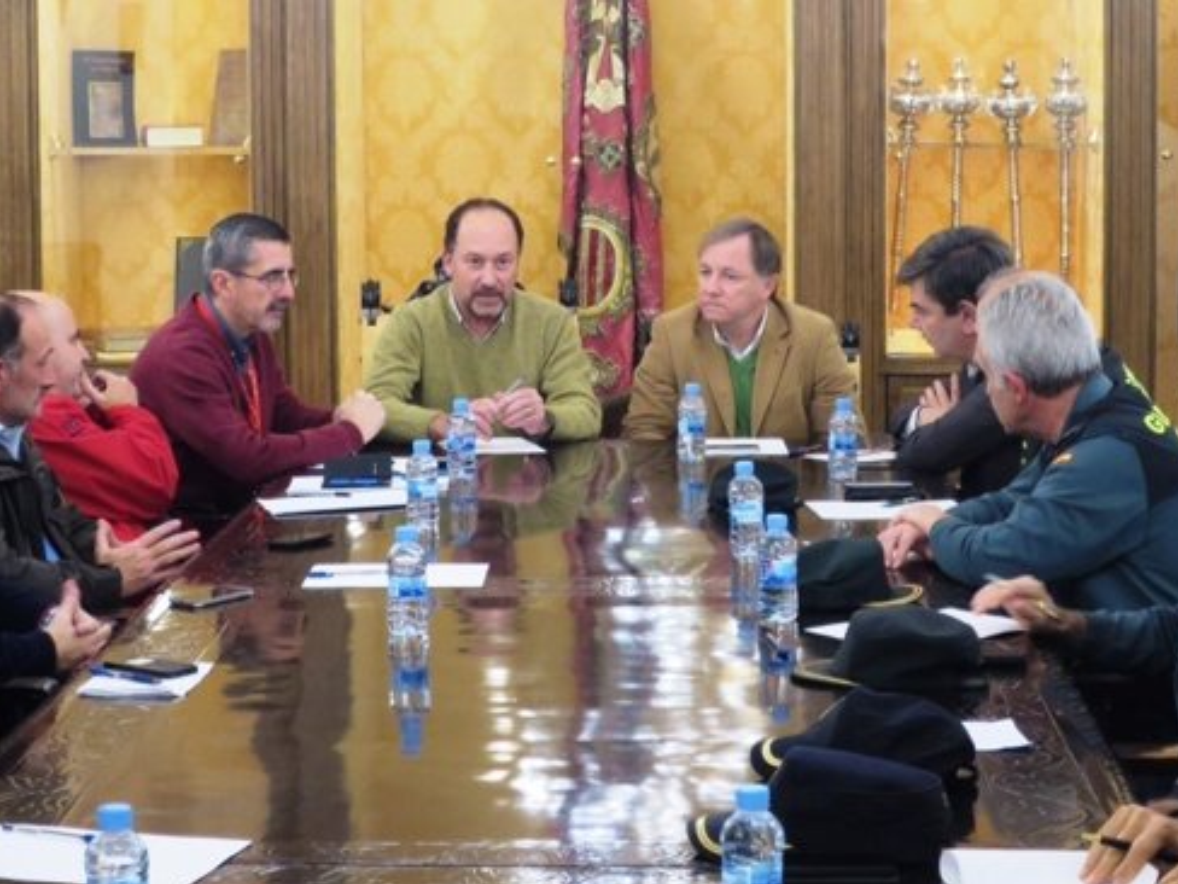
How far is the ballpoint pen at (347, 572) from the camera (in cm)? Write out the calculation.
Edge pixels: (308, 570), (387, 572)
Real size across the line of sight ≈ 13.1 cm
Size in the image = √((387 − 308)² + (572 − 570)²) = 79 px
Focal length ≈ 2440 px
Depth = focal length × real size / size in the image = 2440 × 13.1 / 79 = 404.6 cm
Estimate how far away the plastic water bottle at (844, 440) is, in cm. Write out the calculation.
Edge pixels: (843, 395), (843, 485)
Real size across the line of sight ≈ 20.3 cm
Size in the image = 485 − 395 = 90 px
Depth = focal length × real size / size in the image = 2440 × 20.3 / 90 = 550.4 cm
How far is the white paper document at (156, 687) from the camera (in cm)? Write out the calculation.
Edge pixels: (77, 689), (208, 675)
Real size across the line of sight ≈ 16.9 cm
Size in the image = √((208 − 77)² + (689 − 675)²) = 132 px
Depth = focal length × real size / size in the image = 2440 × 16.9 / 132 = 312.4 cm
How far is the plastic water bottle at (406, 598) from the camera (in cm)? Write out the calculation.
Edge pixels: (408, 523), (408, 655)
Real size across the line of sight ≈ 18.5 cm
Size in the image = 655 − 523 = 132 px
Depth = focal length × real size / size in the image = 2440 × 18.5 / 132 = 342.0 cm
